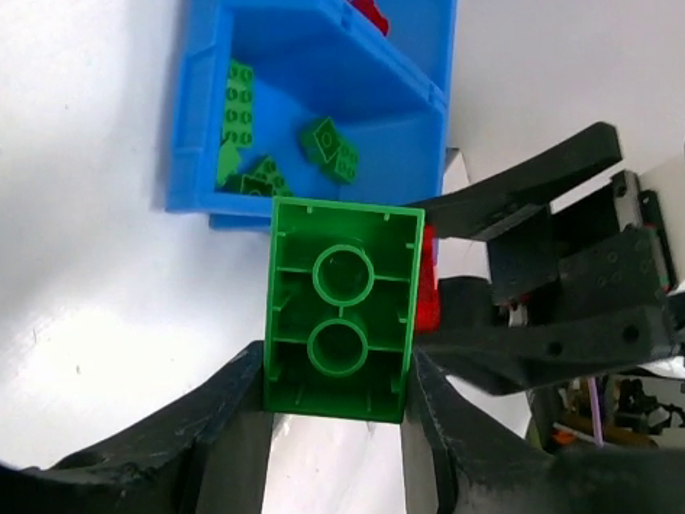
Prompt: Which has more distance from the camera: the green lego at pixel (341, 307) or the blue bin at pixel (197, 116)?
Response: blue bin

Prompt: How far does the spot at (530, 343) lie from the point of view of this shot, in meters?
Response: 0.252

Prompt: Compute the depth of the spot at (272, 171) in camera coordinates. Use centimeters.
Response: 49.2

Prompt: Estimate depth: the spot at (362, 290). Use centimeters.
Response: 12.1

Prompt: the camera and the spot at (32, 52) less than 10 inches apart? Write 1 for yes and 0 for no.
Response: 0

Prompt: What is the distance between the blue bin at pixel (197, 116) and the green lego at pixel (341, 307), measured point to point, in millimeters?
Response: 296

